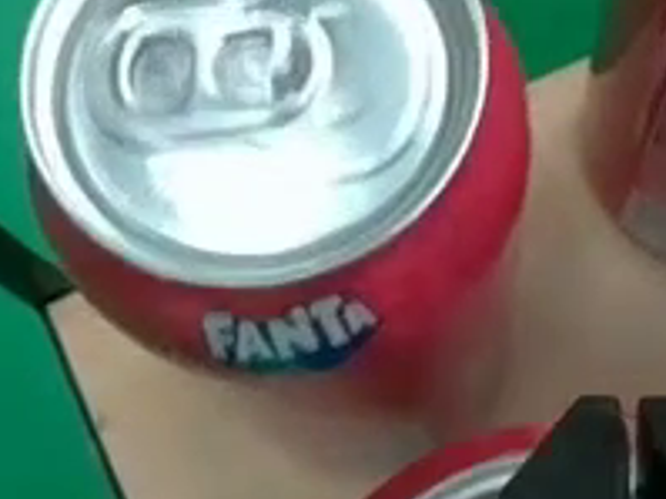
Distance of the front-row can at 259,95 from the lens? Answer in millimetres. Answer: Its depth is about 131 millimetres.
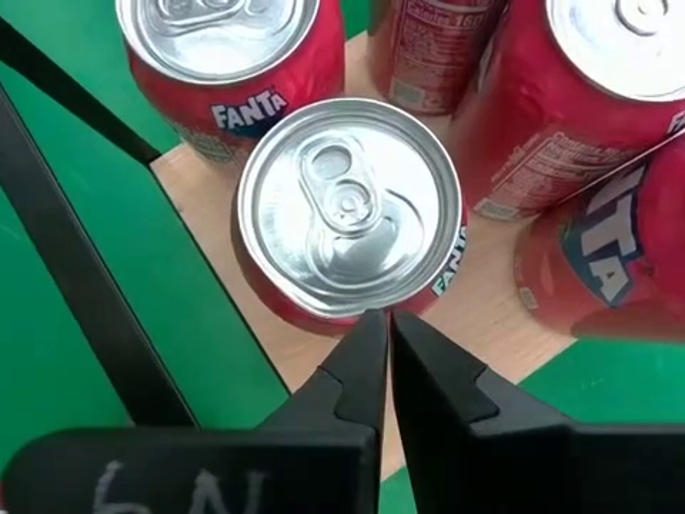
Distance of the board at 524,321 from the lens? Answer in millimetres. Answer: Its depth is about 229 millimetres.
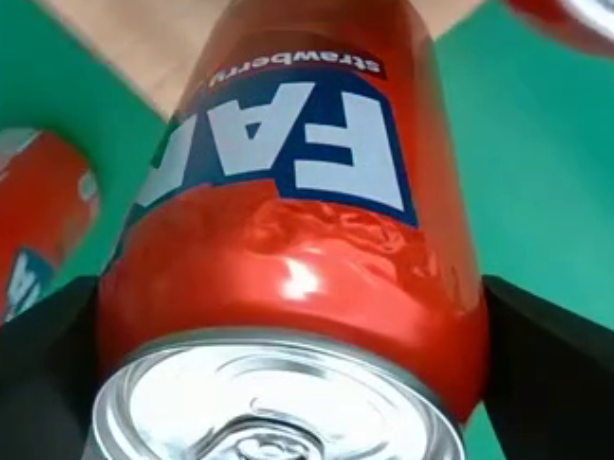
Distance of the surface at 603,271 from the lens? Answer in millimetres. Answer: Its depth is about 312 millimetres.
